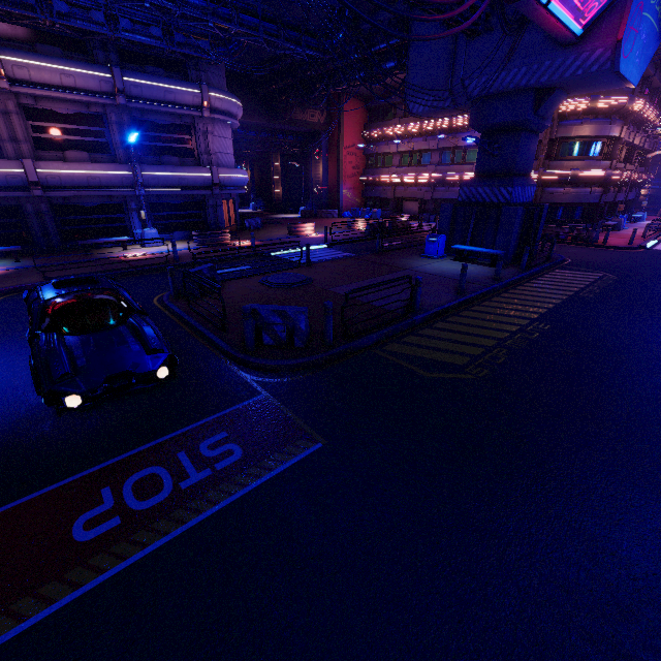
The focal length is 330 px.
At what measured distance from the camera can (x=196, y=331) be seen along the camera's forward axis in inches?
359

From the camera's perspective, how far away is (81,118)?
18.4 meters

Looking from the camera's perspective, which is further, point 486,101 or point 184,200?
point 184,200

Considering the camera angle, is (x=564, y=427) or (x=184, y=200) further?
(x=184, y=200)

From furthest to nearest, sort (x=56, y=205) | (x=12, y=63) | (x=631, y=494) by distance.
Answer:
1. (x=56, y=205)
2. (x=12, y=63)
3. (x=631, y=494)

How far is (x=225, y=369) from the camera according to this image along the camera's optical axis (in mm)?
7367

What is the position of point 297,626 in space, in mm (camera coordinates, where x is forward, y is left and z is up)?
(3072, 302, -2751)

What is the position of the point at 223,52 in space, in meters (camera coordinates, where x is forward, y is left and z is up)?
(18.98, 6.14, 15.99)

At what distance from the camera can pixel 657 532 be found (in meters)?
3.92

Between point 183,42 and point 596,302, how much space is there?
23033 mm

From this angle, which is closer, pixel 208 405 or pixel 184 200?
pixel 208 405

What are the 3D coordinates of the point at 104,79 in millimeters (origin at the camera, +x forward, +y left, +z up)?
(17609, 12024, 13400)

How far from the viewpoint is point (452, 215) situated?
58.1 feet

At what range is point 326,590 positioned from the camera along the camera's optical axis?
335 cm

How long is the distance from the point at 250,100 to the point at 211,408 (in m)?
34.6

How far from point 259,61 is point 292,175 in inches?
707

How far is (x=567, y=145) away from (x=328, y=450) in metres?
32.5

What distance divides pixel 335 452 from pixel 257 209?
2078 inches

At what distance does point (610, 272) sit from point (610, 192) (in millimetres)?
19373

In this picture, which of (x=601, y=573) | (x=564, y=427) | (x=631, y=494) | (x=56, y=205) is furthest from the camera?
(x=56, y=205)

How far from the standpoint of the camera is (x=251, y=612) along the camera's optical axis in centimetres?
317

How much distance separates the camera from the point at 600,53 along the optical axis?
11828mm

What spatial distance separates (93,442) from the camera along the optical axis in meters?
5.26
